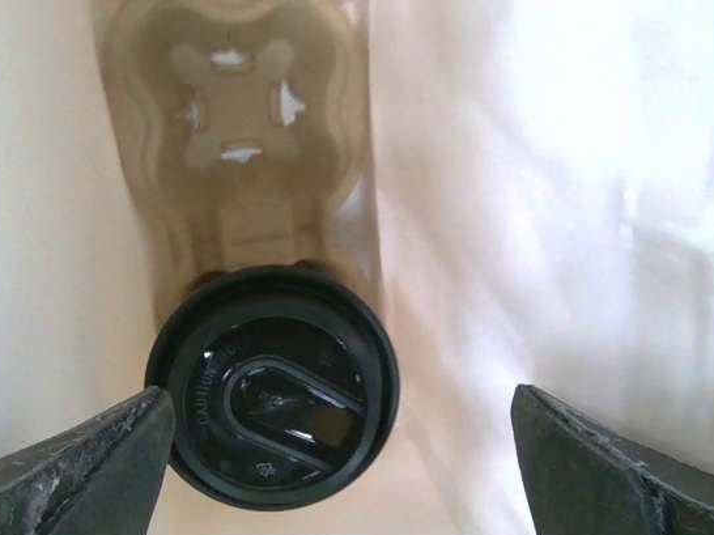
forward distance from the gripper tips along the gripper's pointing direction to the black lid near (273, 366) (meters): 0.028
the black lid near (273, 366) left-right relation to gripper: left
